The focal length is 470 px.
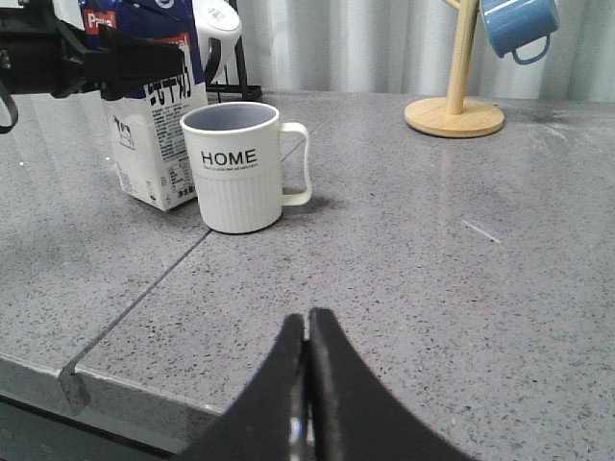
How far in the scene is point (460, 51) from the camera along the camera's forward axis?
1.923 ft

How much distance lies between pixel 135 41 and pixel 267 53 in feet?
1.596

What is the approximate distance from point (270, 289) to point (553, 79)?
1.956 ft

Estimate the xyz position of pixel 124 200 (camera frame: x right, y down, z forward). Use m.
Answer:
(-0.184, -0.020, 0.486)

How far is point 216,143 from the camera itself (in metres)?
0.369

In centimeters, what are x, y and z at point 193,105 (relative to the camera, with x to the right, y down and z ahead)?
(-10.0, -10.4, 43.0)

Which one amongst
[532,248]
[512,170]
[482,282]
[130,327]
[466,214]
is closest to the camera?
[130,327]

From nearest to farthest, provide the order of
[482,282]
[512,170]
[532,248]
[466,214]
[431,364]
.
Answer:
1. [431,364]
2. [482,282]
3. [532,248]
4. [466,214]
5. [512,170]

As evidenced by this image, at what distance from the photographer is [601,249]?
14.75 inches

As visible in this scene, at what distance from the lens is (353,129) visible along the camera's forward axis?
63.6 cm

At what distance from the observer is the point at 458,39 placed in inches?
22.94

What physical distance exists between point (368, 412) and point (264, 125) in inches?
12.76

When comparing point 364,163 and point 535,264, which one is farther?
point 364,163

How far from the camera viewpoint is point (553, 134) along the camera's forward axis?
1.913 ft

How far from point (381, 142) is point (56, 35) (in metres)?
0.373

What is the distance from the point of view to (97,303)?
1.134 feet

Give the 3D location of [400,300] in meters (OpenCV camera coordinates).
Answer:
(0.067, 0.057, 0.332)

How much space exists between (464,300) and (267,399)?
28.0cm

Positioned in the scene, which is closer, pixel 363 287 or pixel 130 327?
pixel 130 327

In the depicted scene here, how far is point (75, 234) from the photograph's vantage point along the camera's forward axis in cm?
43.1

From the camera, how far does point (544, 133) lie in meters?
0.588

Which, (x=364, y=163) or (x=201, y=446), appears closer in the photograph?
(x=201, y=446)

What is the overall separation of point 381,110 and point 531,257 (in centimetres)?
38.2
